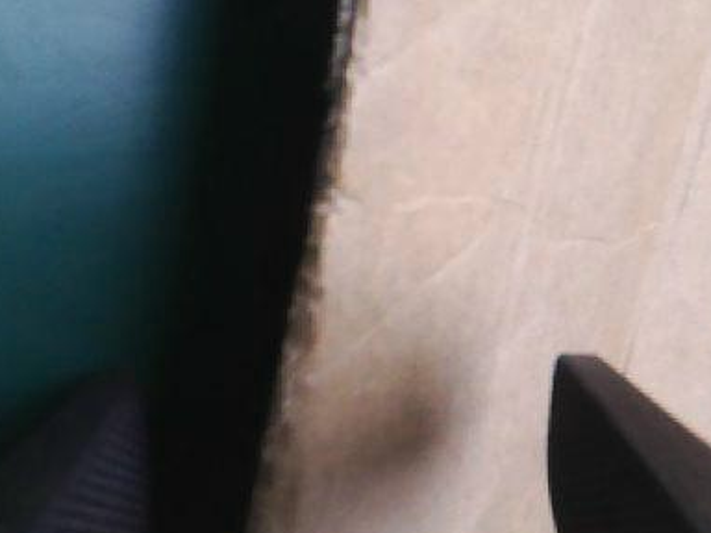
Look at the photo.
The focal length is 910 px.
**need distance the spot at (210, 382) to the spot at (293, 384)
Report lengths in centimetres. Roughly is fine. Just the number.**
2

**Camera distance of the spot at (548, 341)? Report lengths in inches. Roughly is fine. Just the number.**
6

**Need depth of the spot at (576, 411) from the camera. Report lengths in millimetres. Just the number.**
108

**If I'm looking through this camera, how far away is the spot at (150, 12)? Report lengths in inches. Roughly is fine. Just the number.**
4

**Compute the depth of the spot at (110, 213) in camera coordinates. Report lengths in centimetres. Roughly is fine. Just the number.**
12

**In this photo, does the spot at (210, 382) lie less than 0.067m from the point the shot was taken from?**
No

